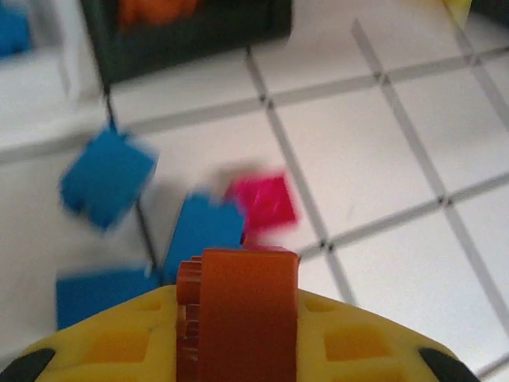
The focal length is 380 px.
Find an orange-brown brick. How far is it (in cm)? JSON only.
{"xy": [247, 306], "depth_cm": 6.3}
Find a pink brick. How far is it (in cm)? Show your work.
Position in the image: (262, 205)
Edge pixels: (252, 175), (270, 230)
Apparent span = √((270 − 252)² + (230 − 175)²) = 58 px
Physical span ≈ 3.1 cm
Distance from the camera = focal length × physical span ÷ apparent span = 380 × 3.1 ÷ 58 = 20.3 cm
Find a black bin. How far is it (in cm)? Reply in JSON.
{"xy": [195, 36], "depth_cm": 20.7}
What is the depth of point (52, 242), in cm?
19.5
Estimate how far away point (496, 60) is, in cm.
32.7
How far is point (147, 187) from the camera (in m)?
0.216
